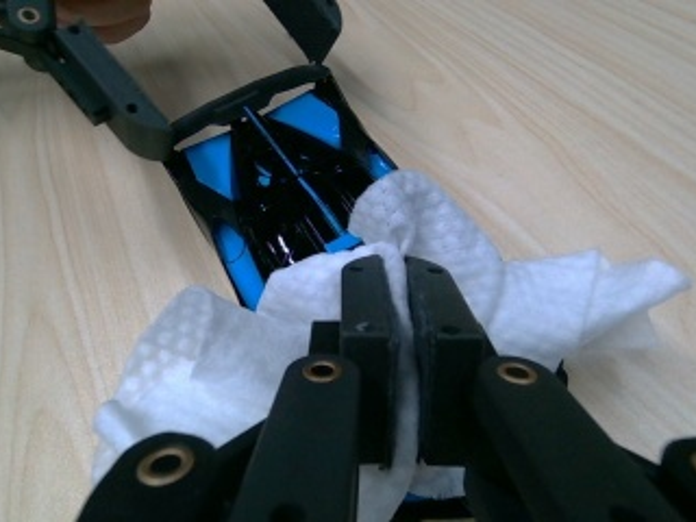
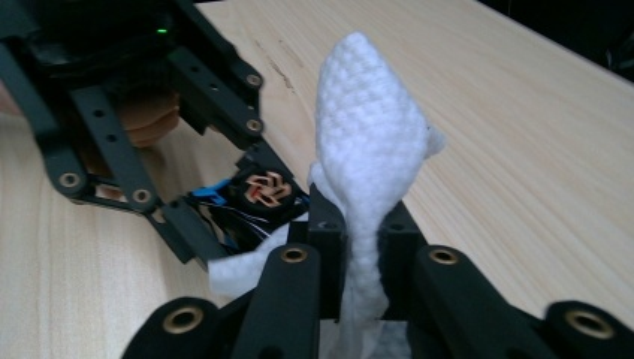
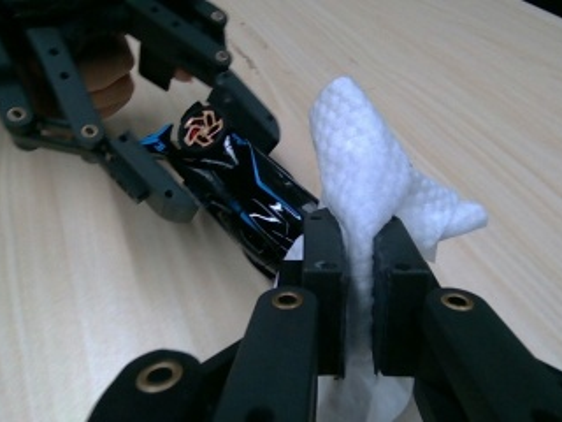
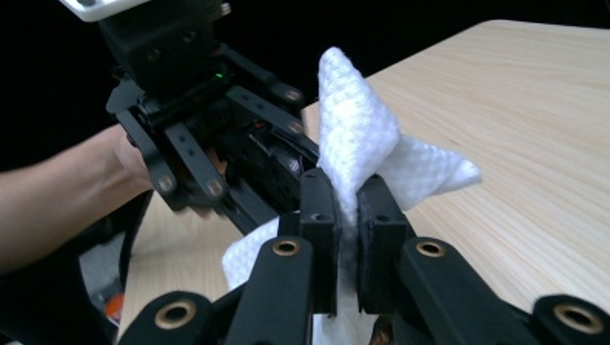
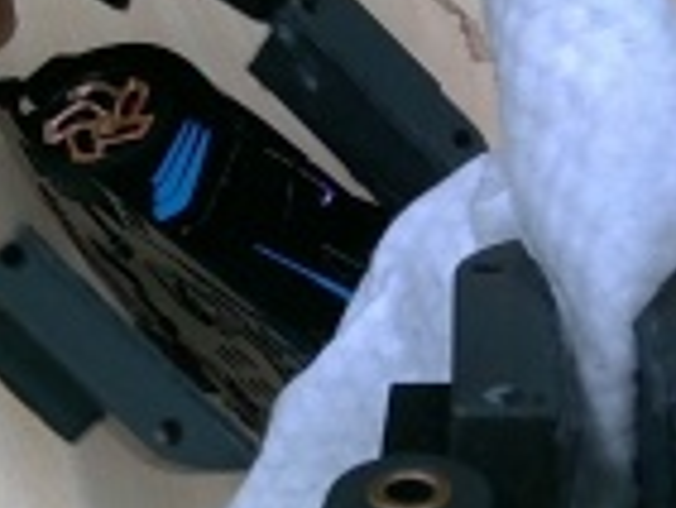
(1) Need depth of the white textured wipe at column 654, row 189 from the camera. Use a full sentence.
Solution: The camera depth at the white textured wipe at column 654, row 189 is 90 millimeters.
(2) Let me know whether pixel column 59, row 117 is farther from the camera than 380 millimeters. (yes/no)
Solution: no
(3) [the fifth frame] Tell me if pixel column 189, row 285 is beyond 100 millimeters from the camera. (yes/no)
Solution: yes
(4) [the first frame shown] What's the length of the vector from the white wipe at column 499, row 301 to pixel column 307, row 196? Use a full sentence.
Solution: The white wipe at column 499, row 301 and pixel column 307, row 196 sit about 73 millimeters from each other.
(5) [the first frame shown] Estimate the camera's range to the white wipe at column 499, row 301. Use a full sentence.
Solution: Measured from the camera, the white wipe at column 499, row 301 is 99 millimeters away.
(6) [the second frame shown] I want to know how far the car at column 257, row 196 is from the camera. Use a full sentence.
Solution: The car at column 257, row 196 appears at a camera distance of 124 millimeters.
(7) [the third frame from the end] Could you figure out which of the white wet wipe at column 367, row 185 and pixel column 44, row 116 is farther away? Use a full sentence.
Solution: Comparing pixel column 44, row 116 and the white wet wipe at column 367, row 185, the more distant object is pixel column 44, row 116.
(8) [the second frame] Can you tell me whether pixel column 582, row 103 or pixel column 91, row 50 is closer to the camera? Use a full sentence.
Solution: Measured from the camera, the closer of pixel column 582, row 103 and pixel column 91, row 50 is pixel column 91, row 50.
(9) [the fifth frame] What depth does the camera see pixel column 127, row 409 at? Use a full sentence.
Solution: Pixel column 127, row 409 has a depth from the camera of 123 millimeters.
